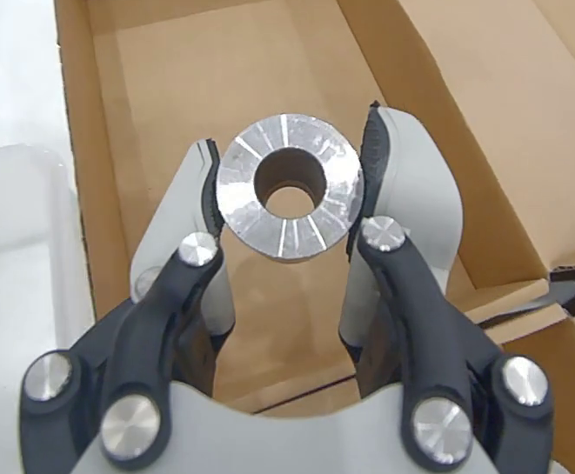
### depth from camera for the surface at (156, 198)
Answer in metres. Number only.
0.277

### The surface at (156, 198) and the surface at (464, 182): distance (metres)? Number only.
0.196

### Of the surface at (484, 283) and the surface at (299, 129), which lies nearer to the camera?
surface at (299, 129)

